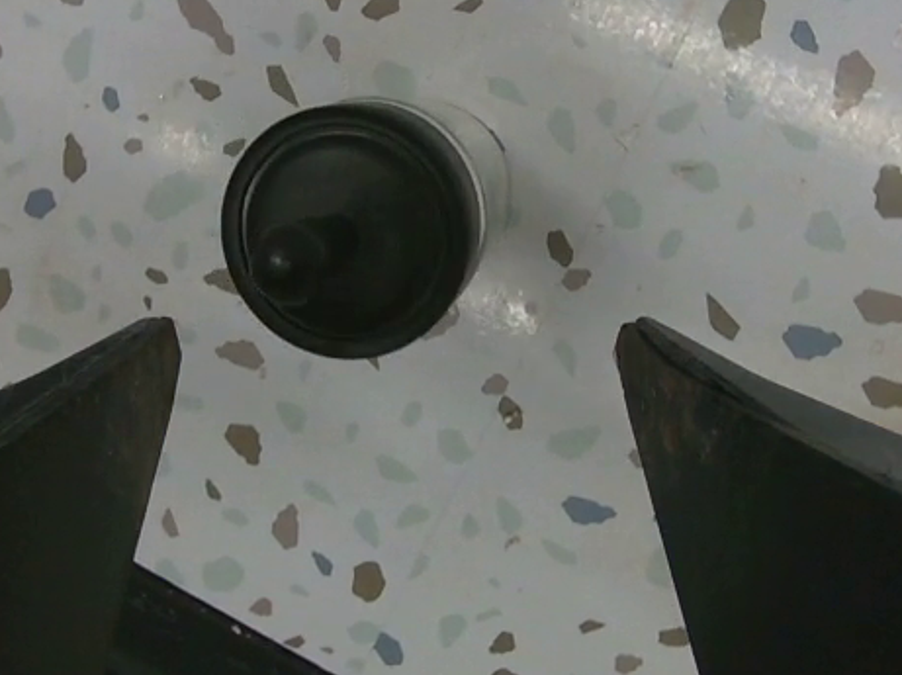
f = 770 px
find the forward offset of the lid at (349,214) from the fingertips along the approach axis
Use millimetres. ~33 millimetres
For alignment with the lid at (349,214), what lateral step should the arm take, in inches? left by 0.4 inches
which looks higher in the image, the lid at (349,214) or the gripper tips the lid at (349,214)
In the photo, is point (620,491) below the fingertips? yes
